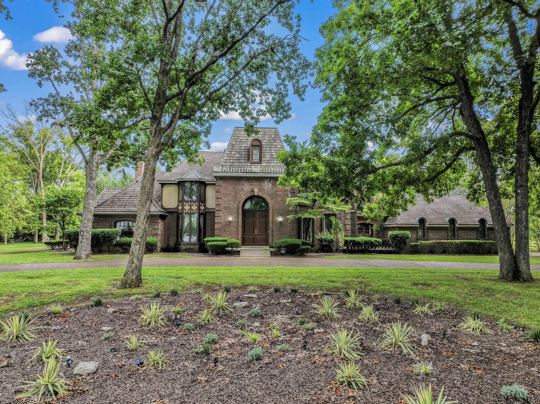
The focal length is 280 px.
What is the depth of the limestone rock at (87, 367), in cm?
306.6
